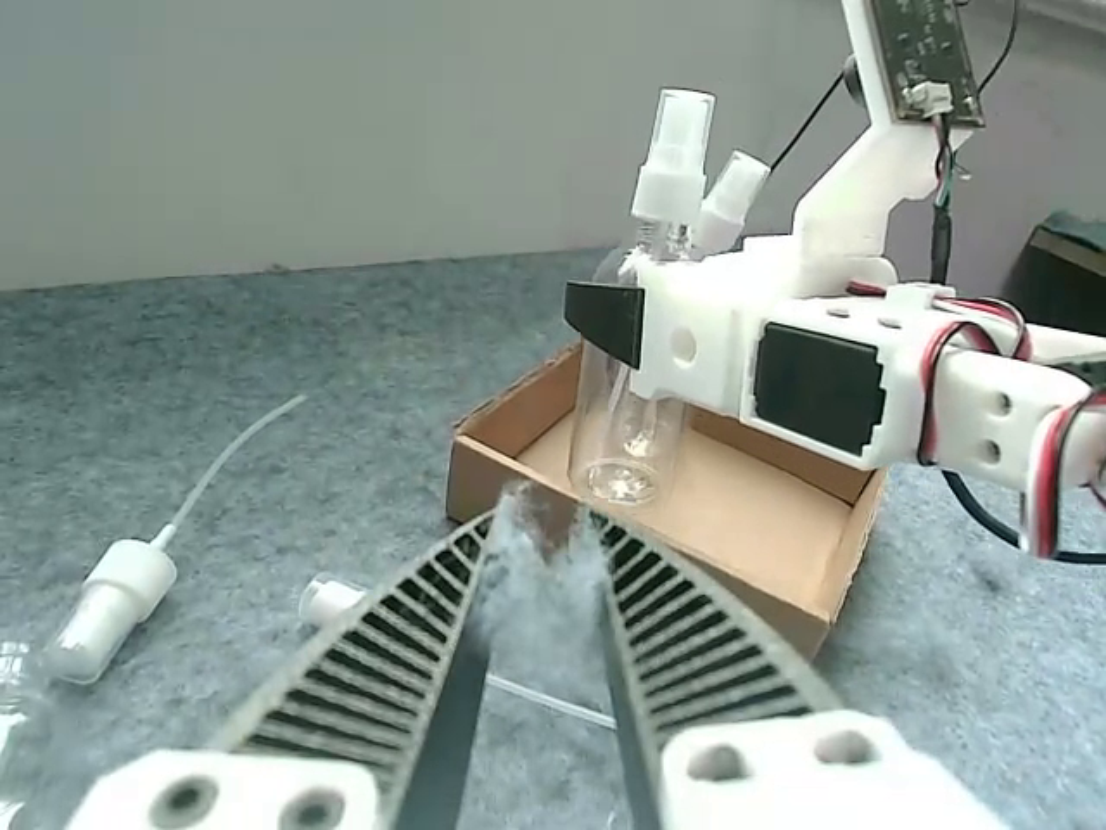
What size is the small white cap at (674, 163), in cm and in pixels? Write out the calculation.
True span ≈ 4.1 cm
Edges: (662, 220), (691, 92)
Span in the image = √((691 - 662)² + (220 - 92)²) = 131 px
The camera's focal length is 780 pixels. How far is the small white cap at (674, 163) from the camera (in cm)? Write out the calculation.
Depth = focal length × true span / span in the image = 780 × 4.1 / 131 = 24.4 cm
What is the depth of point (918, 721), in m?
0.282
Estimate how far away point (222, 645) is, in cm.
25.5
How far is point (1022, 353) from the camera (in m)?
0.174
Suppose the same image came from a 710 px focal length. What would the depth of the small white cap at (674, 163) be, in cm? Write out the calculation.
Depth = focal length × true span / span in the image = 710 × 4.1 / 131 = 22.2 cm
